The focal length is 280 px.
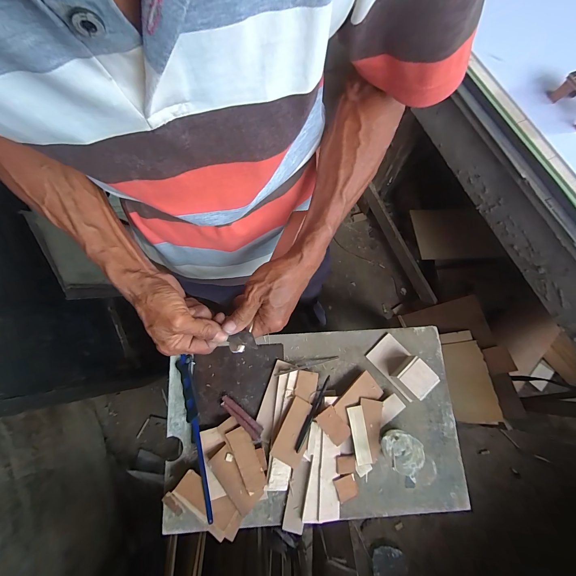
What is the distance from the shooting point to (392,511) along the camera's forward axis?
1.711 ft

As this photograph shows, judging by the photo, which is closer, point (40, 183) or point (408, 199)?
point (40, 183)

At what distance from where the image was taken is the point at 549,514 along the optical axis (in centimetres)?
98.4

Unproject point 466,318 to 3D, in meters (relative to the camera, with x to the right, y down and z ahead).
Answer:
(0.617, 0.105, 0.965)

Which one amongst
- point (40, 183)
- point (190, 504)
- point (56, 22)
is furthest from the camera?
point (190, 504)

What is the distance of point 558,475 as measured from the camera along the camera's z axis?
1031mm

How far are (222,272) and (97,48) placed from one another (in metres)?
0.309

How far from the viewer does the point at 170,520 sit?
1.651 ft

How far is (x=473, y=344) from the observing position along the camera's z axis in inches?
36.99

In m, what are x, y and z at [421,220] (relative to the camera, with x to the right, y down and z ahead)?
(0.520, -0.262, 1.093)

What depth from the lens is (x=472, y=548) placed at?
0.962 metres

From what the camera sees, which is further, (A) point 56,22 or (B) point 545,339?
(B) point 545,339

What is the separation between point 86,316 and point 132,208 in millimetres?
529

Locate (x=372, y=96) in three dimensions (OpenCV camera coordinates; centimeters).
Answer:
(8.6, -19.4, 28.4)

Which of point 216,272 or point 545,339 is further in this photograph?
point 545,339

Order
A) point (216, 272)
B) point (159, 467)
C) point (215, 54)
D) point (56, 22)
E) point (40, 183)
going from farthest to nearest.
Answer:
point (159, 467), point (216, 272), point (40, 183), point (215, 54), point (56, 22)

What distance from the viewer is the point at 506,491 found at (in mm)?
1034

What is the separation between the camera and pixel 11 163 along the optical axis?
269mm

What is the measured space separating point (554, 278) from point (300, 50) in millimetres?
726

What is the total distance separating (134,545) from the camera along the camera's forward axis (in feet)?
2.946

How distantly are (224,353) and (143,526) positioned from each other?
33.47 inches

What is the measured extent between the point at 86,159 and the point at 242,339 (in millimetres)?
220

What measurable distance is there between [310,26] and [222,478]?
60.5cm
